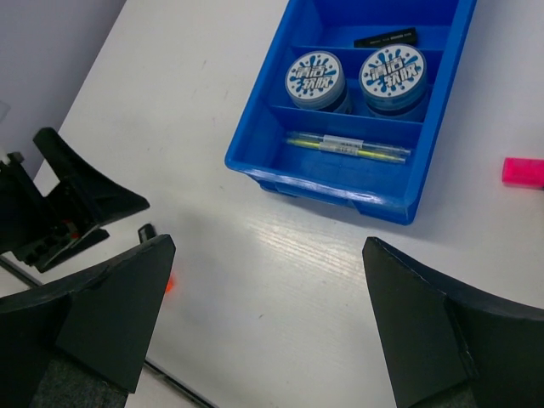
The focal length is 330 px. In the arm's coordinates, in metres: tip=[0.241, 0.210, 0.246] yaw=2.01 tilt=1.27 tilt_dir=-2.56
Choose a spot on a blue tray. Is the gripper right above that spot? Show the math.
Blue tray: at (327, 33)
Going straight down, the gripper lands at: (367, 292)
Error right in the picture: about -0.018 m
Error up in the picture: about 0.347 m
Picture right, in the arm's axes = (cos(yaw), sin(yaw)) = (cos(2.01), sin(2.01)) = (-0.425, 0.905)
Picture up, in the arm's axes = (-sin(yaw), cos(yaw)) = (-0.905, -0.425)
Move = error right * picture right + error up * picture up = -0.018 * (-0.425, 0.905) + 0.347 * (-0.905, -0.425) = (-0.306, -0.164) m
Goal = tip + move = (0.241, 0.210) + (-0.306, -0.164) = (-0.065, 0.046) m
Length of the move = sqrt((-0.306)^2 + (-0.164)^2) = 0.347 m
Lined up (within 0.02 m)? 0.347 >= 0.02, so no
